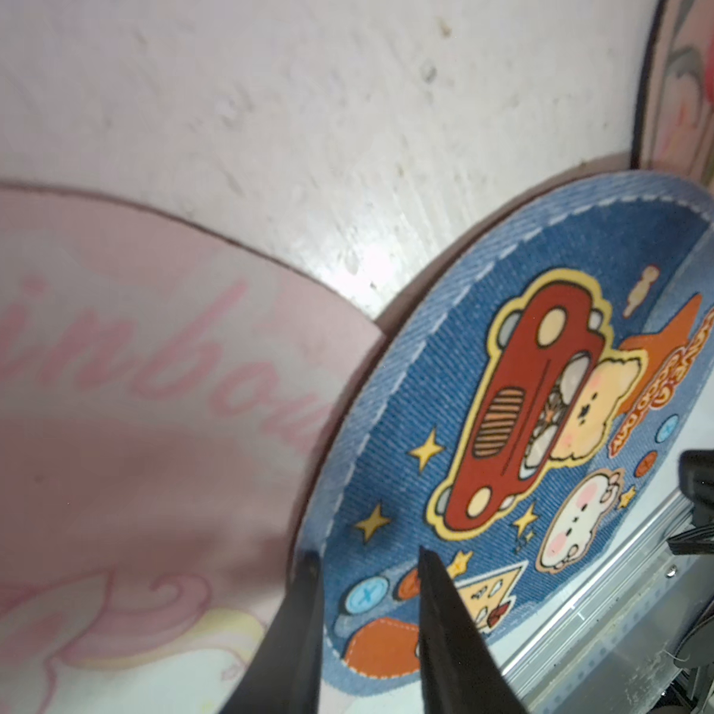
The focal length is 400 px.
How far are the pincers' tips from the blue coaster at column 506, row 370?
2.3 inches
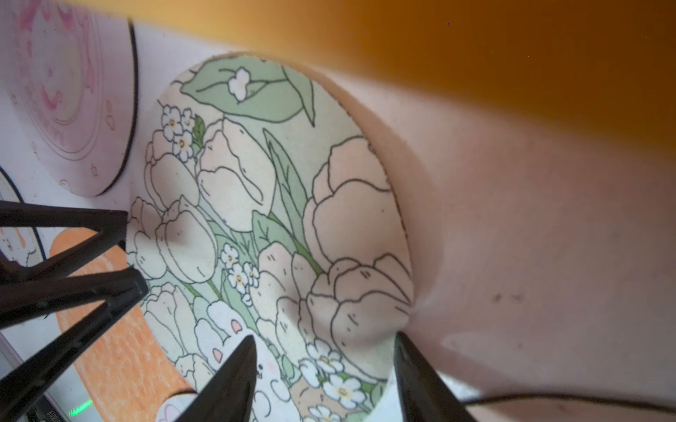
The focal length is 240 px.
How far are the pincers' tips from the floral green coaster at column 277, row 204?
2.3 inches
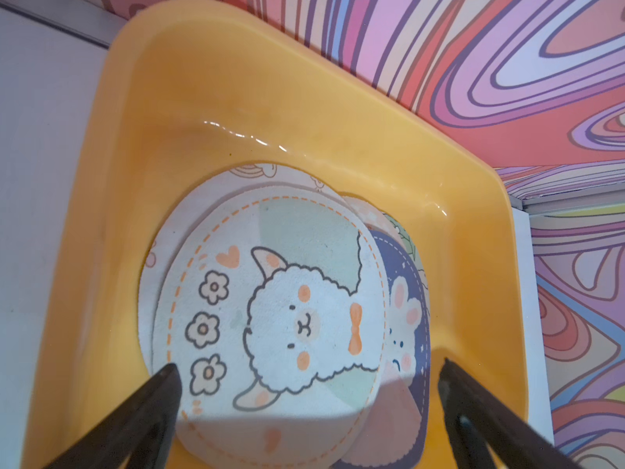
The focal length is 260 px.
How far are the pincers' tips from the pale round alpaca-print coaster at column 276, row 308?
3.2 inches
